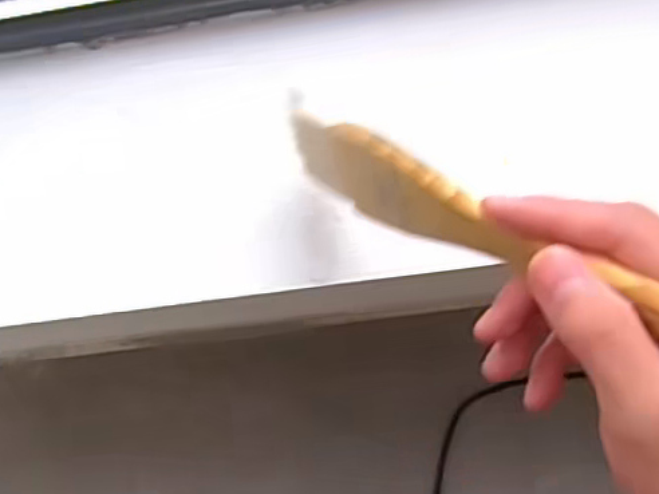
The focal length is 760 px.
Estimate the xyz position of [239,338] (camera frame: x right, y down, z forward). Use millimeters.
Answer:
(-78, 79, 649)

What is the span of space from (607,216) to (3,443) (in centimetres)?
55.7

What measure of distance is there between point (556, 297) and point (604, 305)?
0.014 meters

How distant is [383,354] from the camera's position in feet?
2.189

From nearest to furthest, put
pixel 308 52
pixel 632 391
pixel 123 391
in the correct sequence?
pixel 632 391 → pixel 123 391 → pixel 308 52

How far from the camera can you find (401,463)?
66.1 centimetres

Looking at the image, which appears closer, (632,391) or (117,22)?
(632,391)

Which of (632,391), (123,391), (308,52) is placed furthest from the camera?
(308,52)

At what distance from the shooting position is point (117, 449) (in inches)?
24.83

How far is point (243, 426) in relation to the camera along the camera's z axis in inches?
25.47

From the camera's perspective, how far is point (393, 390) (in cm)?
66.6

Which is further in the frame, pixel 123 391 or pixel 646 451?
pixel 123 391

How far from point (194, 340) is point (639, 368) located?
447 mm

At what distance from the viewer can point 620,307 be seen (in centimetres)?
25.0

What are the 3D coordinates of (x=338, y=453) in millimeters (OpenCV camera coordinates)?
(8, 182, 660)

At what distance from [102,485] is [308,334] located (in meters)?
0.225

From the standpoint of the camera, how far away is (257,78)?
702 mm

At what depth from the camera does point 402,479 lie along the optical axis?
659mm

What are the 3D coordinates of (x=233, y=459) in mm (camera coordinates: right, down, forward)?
(-83, 186, 641)

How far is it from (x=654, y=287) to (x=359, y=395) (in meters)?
0.440

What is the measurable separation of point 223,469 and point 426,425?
0.591 ft

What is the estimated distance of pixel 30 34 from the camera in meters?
0.626

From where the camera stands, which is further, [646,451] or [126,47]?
[126,47]
